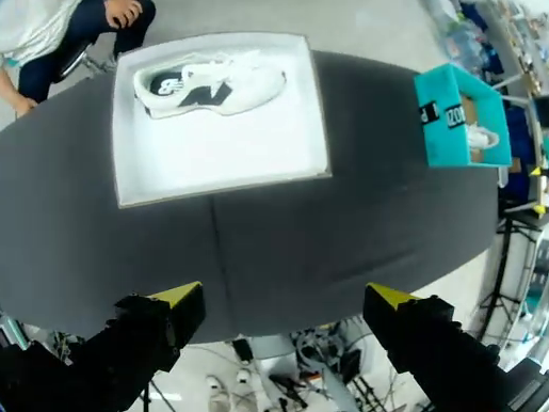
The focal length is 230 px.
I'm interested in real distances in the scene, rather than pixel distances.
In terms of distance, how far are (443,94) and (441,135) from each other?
0.377 feet

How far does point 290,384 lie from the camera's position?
100.7cm

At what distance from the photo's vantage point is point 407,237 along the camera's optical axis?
21.87 inches

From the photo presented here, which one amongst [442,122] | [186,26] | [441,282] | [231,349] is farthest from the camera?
[441,282]

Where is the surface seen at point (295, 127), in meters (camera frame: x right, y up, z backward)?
(0.045, 0.168, -0.462)

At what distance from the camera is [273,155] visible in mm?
461

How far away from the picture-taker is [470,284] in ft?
5.84

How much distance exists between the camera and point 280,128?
17.98 inches

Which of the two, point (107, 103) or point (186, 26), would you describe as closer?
point (107, 103)

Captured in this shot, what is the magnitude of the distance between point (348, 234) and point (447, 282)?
2.01m

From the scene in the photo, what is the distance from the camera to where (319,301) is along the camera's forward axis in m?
0.52

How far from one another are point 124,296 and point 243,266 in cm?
31.9

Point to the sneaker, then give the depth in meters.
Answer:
(208, 83), 0.332 meters

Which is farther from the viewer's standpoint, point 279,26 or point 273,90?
point 279,26

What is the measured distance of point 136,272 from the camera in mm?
431

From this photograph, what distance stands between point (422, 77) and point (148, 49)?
0.70 metres

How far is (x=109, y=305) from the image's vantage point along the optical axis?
423 mm

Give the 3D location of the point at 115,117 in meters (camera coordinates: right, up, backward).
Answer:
(-0.286, 0.153, -0.305)
